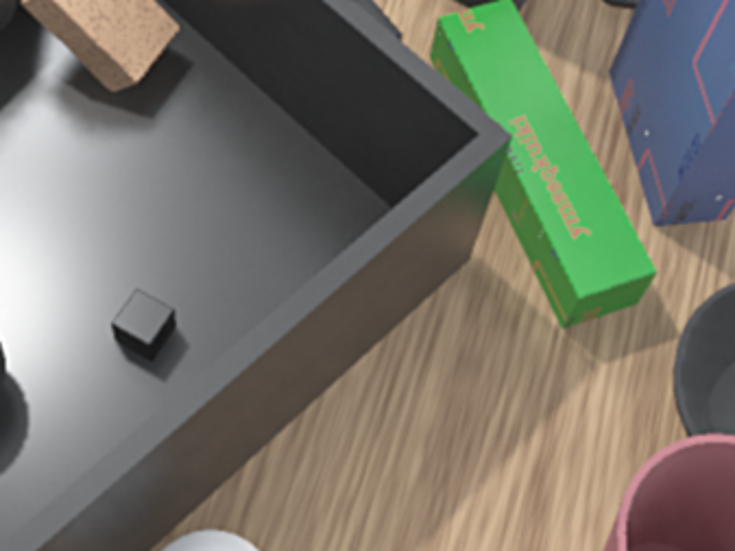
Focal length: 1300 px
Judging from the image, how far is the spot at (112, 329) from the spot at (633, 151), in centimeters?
29.2
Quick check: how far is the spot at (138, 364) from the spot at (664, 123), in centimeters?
28.6
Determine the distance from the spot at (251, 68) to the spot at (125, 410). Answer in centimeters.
19.5
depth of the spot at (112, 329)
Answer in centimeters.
61.7
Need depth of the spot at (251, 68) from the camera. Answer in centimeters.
68.9
